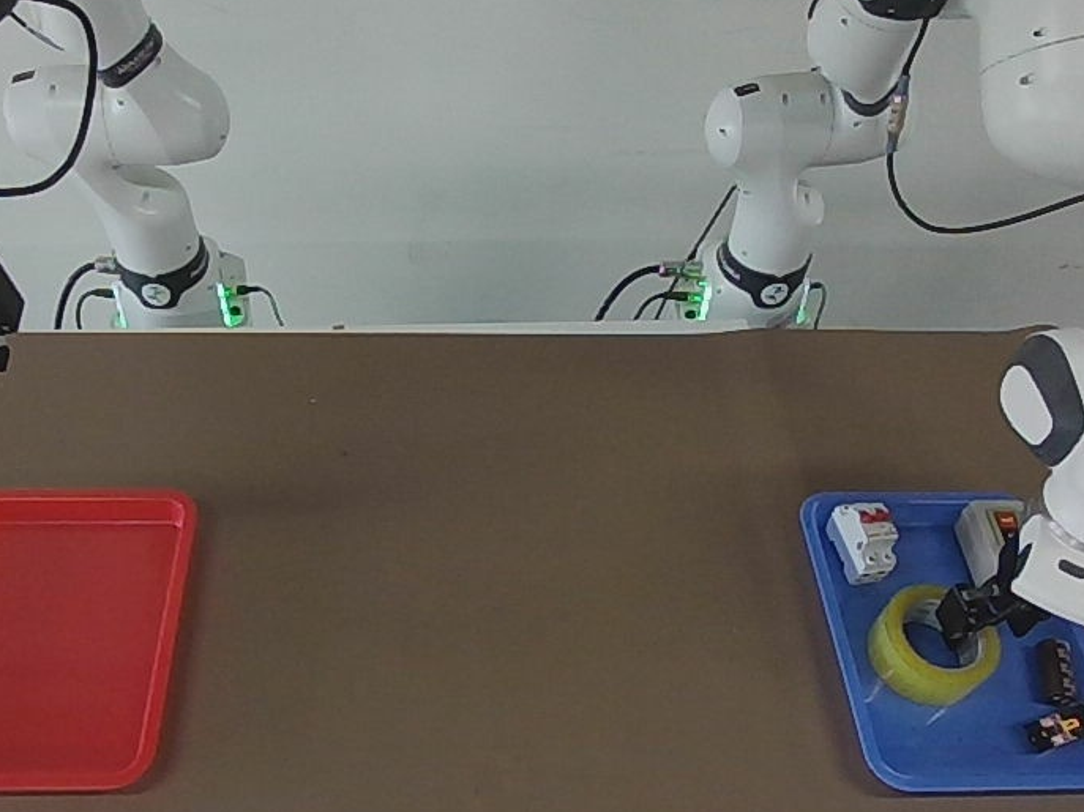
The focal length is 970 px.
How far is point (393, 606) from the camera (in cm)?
100.8
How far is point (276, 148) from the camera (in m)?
1.715
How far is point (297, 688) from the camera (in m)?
0.953
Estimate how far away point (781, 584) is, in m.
1.033
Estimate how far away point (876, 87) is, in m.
1.044
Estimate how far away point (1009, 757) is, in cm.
92.2
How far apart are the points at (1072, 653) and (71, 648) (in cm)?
99.7
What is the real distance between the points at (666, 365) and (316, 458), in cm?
45.4
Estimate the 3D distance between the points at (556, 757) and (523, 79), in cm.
120.2
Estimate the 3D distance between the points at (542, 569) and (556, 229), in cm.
106.5
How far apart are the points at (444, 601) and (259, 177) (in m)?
1.092
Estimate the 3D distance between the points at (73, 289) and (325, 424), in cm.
55.3
